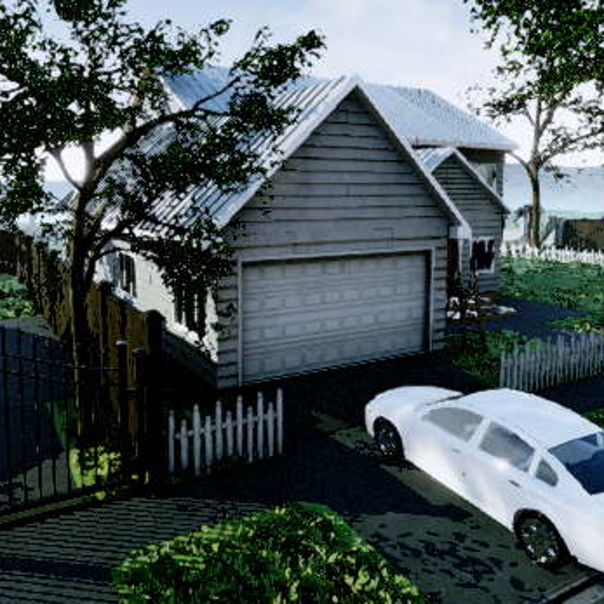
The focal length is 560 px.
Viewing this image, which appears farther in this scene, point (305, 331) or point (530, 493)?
point (305, 331)

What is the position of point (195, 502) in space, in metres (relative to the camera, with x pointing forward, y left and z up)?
(8.16, 1.54, -2.80)

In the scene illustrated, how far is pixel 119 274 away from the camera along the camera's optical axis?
54.9 ft

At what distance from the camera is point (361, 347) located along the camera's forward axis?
1283cm

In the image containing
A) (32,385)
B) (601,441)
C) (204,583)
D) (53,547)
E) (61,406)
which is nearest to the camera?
(204,583)

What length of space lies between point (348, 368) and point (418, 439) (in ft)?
11.7

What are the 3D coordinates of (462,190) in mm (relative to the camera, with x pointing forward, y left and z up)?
(20647, -5805, 4194)

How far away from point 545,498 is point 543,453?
0.52 meters

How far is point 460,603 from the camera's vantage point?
6670 mm

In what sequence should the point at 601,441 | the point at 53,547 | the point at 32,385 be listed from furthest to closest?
the point at 32,385 → the point at 601,441 → the point at 53,547

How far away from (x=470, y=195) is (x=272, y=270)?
12.3 meters

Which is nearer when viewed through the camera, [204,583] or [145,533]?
[204,583]

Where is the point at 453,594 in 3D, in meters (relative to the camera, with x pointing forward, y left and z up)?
(6.79, -1.66, -3.23)

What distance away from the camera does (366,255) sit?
12460 mm

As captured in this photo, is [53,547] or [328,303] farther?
[328,303]

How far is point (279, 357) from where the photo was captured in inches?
460

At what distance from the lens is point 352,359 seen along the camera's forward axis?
12.7 m

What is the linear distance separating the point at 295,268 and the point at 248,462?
400 cm

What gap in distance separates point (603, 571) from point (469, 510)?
1750 mm

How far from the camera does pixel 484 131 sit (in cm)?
2584

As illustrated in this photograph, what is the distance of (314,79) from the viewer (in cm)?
2529

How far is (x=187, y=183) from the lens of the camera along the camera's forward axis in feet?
23.9

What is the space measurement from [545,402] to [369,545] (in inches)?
128
